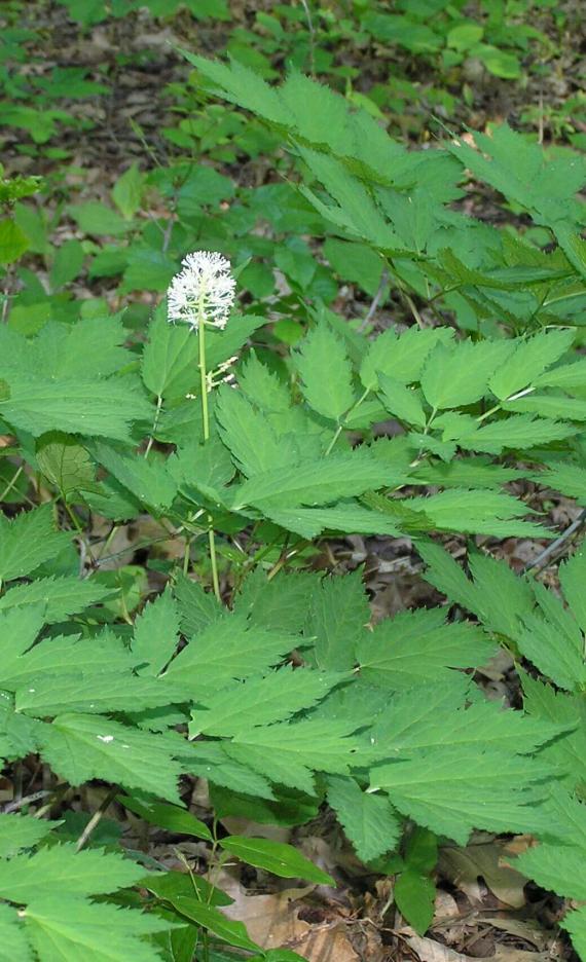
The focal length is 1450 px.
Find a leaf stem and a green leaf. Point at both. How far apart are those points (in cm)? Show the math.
Leaf stem: at (206, 438), depth ~ 99.5 cm
Green leaf: at (458, 722), depth ~ 91.7 cm
Offset in the image plane ~ 24.4 cm
Depth offset = 99.5 - 91.7 = 7.8 cm
Total distance = sqrt(offset in the image plane**2 + depth offset**2) = sqrt(24.4**2 + 7.8**2) = 25.6 cm
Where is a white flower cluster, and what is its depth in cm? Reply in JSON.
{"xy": [202, 291], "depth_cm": 98.0}
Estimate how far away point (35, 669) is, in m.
0.830
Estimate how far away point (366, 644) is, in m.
1.053
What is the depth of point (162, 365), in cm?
104.8
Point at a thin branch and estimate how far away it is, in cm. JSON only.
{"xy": [97, 817], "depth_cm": 99.5}
